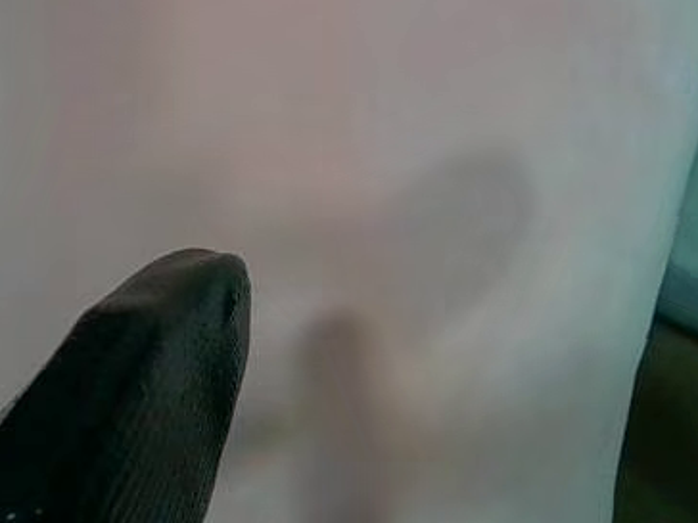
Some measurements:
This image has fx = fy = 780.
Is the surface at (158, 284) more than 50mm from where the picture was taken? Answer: Yep
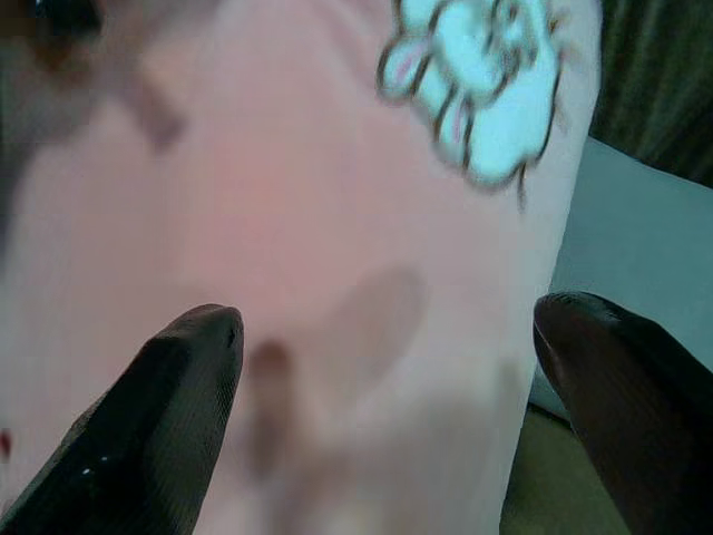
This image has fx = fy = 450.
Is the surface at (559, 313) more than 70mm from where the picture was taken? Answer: Yep
